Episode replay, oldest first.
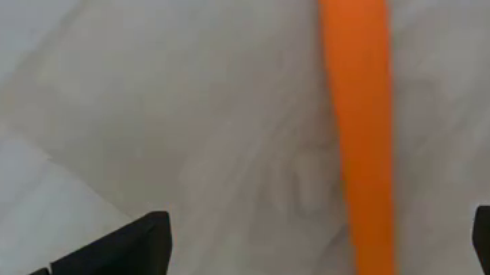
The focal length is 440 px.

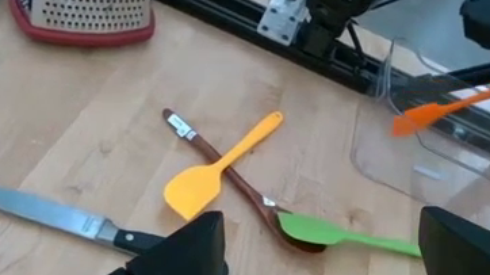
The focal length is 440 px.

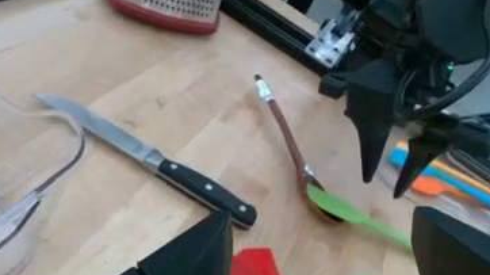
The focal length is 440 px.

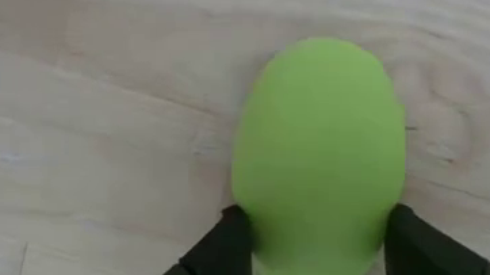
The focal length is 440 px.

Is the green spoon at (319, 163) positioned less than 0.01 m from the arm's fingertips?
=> Nope.
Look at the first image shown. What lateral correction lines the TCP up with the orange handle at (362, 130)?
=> 0.012 m right.
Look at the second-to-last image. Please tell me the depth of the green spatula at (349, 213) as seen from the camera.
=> 0.452 m.
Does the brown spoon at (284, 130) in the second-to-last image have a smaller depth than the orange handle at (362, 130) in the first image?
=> Nope.
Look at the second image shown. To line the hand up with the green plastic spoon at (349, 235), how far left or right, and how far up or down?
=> 0.061 m right; 0.179 m down.
